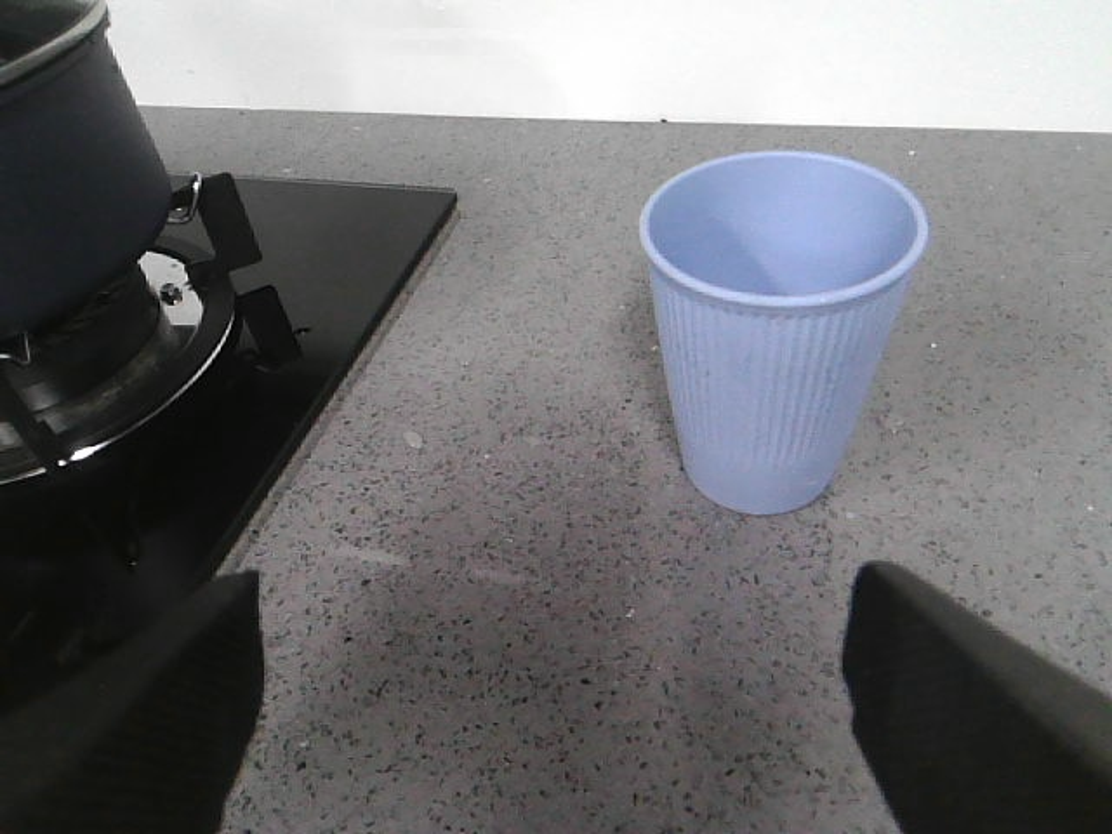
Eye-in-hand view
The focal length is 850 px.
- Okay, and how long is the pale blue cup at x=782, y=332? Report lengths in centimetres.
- Around 11.9 centimetres.
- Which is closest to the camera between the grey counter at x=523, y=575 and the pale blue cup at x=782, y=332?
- The pale blue cup.
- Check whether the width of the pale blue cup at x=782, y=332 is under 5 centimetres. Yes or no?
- No.
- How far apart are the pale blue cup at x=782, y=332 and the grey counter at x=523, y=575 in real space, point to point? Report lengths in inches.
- Around 5.0 inches.
